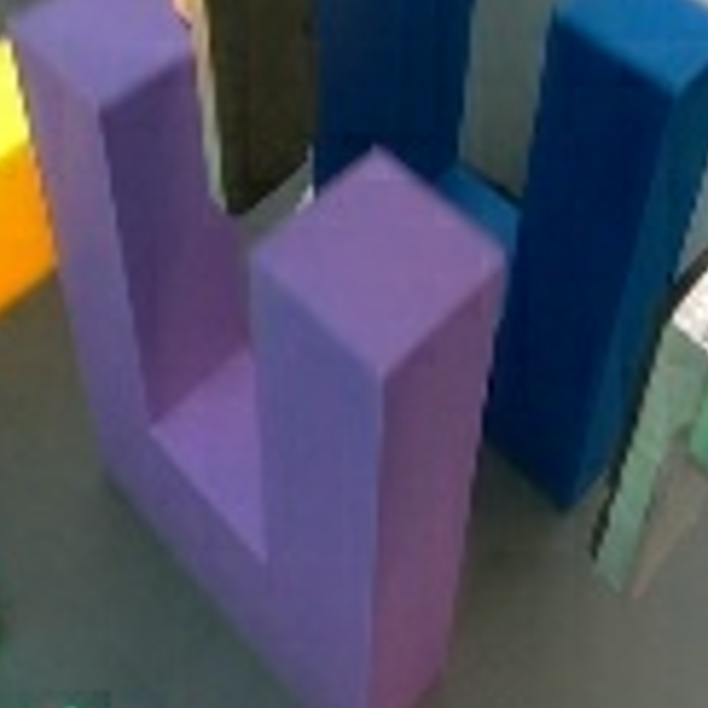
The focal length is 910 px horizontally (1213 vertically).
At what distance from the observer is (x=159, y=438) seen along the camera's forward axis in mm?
213

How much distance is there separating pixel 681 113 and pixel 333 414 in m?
0.088

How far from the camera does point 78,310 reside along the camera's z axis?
21.6 centimetres

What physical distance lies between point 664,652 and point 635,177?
0.093 m

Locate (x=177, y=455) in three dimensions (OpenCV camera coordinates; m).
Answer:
(-0.041, 0.018, 0.210)

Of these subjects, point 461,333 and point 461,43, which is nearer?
point 461,333

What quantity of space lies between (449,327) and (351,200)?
2.5cm

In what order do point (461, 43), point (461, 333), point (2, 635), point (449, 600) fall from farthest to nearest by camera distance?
1. point (461, 43)
2. point (2, 635)
3. point (449, 600)
4. point (461, 333)

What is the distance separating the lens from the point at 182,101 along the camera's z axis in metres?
0.183

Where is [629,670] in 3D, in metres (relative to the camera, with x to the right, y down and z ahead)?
(0.070, 0.060, 0.222)

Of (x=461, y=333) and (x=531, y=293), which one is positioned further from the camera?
(x=531, y=293)

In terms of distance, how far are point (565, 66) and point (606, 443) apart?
0.087 meters

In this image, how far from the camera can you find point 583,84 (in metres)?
0.192

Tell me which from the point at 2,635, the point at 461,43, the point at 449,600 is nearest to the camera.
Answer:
the point at 449,600

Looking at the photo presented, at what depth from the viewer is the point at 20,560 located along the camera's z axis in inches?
9.23

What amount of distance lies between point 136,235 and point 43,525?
8.4 centimetres

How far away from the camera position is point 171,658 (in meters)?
0.220

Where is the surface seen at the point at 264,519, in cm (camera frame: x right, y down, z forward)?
(-2.0, 2.8, 20.0)

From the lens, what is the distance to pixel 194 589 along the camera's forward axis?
231 mm

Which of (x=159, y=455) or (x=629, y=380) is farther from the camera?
(x=629, y=380)

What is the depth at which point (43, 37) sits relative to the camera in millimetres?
179

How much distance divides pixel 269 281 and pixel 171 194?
5.1cm

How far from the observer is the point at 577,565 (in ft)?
0.785
